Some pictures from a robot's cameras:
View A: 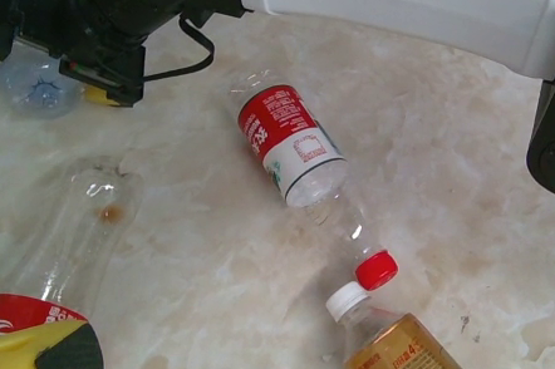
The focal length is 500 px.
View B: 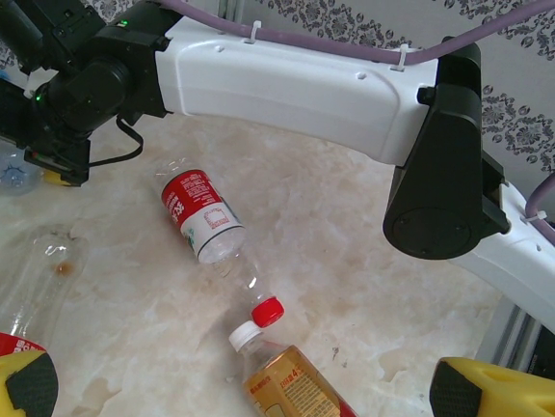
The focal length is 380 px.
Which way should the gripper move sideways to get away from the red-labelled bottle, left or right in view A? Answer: Right
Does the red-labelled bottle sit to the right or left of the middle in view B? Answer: Left
